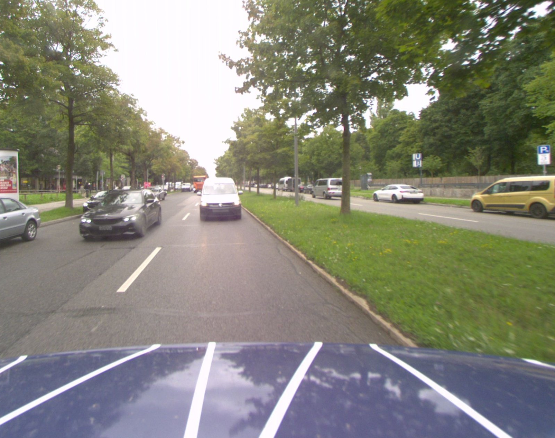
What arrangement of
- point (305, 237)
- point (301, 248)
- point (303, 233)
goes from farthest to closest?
point (303, 233) → point (305, 237) → point (301, 248)

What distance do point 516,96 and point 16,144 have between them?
207 feet

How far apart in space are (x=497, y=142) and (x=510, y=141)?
15.2ft

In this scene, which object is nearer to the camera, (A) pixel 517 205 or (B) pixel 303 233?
(B) pixel 303 233

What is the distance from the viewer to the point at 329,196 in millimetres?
29229

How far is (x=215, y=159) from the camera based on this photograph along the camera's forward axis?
76882mm

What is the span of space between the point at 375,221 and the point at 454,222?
507cm

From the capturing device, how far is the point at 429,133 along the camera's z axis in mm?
54682

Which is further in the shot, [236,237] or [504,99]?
[504,99]

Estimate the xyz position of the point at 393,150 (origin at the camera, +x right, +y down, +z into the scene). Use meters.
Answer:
(22.36, -14.15, 69.12)

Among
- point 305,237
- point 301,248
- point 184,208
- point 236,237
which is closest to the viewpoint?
point 301,248

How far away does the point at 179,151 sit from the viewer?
54.1 meters

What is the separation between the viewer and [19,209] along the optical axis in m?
7.95

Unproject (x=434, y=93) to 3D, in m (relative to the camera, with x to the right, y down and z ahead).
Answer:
(2.43, -2.06, 5.56)

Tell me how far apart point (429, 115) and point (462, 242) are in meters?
51.4

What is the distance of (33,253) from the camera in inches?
283

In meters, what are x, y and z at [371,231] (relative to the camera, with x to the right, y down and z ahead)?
(2.29, 0.29, 8.99)

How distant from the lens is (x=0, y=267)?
5.95 metres

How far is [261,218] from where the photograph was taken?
487 inches

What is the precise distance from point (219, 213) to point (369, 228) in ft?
20.4

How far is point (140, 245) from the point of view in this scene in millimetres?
8280

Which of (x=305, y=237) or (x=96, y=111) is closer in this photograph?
(x=305, y=237)

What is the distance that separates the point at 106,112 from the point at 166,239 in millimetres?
9419
